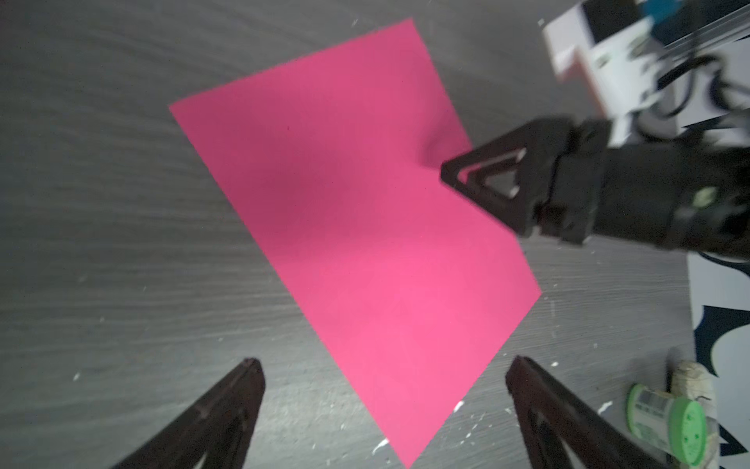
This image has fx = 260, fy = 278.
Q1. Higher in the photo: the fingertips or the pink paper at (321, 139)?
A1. the pink paper at (321, 139)

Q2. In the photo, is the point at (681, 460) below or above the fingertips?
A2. below

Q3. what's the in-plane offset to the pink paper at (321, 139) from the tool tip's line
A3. 4.5 centimetres to the left and 5.3 centimetres up

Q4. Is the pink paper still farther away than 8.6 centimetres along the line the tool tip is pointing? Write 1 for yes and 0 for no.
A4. 1

